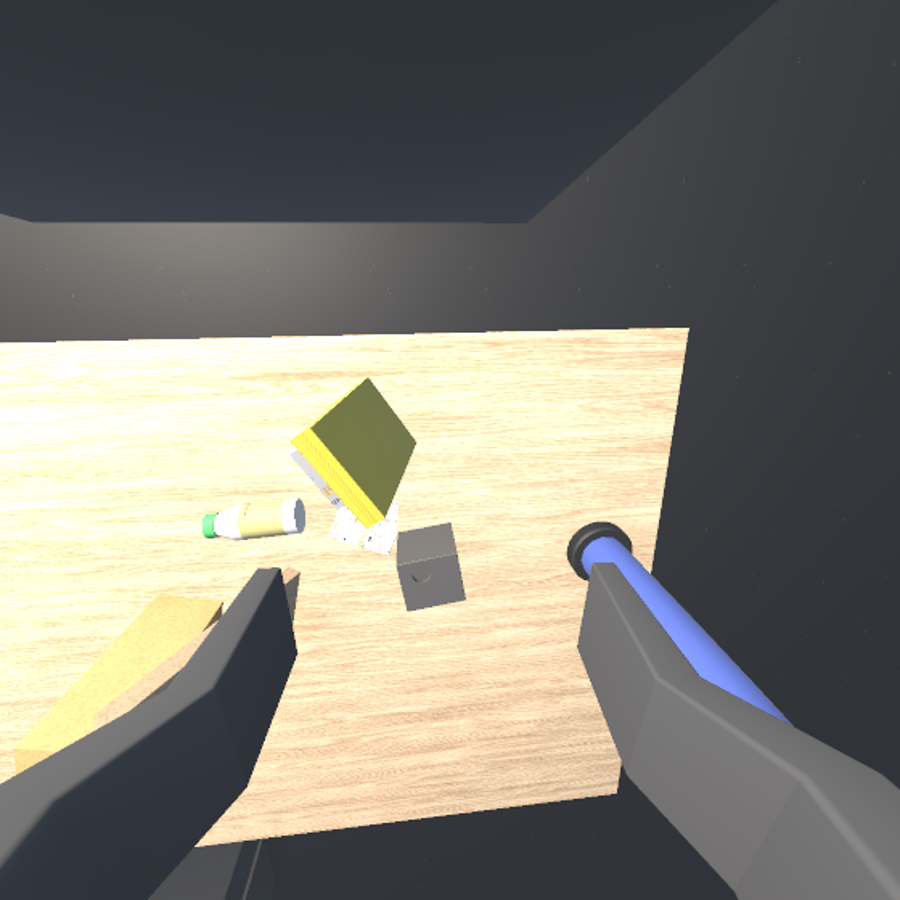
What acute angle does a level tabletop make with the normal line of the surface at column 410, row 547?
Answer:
0 deg
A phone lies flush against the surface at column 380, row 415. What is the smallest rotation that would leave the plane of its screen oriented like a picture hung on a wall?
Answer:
13 deg
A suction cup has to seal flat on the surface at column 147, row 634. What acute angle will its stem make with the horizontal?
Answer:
0 deg
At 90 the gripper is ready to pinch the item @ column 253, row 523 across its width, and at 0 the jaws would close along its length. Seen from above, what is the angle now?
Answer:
5 deg
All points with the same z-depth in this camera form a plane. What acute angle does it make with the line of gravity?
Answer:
72 deg
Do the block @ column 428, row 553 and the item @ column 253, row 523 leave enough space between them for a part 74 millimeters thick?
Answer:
Yes
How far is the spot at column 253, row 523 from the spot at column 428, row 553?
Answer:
211 millimeters
